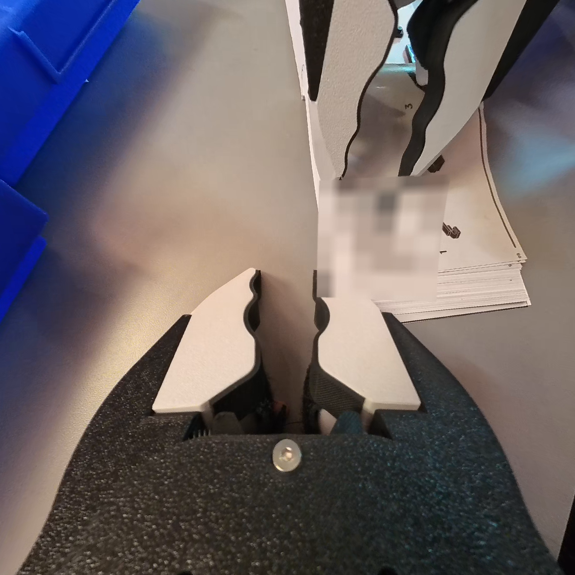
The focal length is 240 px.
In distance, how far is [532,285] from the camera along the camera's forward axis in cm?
16.3

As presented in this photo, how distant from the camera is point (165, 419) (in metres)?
0.060

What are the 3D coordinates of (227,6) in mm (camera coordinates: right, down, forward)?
(-53, -245, 210)

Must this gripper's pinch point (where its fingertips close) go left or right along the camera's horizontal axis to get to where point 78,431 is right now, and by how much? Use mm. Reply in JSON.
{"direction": "left", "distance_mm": 101}

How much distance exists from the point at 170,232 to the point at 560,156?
0.311m

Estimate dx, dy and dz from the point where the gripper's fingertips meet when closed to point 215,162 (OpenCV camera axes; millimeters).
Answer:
(-49, -77, 21)

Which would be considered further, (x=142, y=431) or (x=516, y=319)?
(x=516, y=319)

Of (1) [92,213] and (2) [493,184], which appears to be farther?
(2) [493,184]

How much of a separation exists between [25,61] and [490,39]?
210 millimetres

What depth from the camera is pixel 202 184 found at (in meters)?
0.160

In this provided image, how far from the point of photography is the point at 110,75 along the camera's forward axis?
17.7 centimetres

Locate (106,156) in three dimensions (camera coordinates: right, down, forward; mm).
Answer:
(-119, -86, 159)

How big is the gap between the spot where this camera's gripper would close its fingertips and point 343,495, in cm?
11.1

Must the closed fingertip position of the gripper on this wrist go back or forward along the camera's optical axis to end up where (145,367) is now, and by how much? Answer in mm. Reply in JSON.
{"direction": "back", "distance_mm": 71}

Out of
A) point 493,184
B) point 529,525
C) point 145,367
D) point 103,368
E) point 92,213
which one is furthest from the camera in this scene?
point 493,184

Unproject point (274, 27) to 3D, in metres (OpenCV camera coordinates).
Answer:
(-0.011, -0.225, 0.209)

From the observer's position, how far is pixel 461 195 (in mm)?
178

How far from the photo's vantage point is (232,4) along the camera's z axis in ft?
0.694

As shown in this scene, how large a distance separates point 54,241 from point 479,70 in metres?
0.236

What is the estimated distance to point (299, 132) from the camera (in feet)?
0.590

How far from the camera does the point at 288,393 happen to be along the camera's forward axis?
0.130 m

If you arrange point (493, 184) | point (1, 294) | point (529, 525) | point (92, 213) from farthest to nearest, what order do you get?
point (493, 184) → point (92, 213) → point (1, 294) → point (529, 525)

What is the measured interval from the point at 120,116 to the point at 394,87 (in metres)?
0.208

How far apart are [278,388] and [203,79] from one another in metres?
0.229

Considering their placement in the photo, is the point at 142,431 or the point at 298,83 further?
the point at 298,83

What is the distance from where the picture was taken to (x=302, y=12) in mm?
94

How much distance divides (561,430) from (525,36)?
0.199 metres
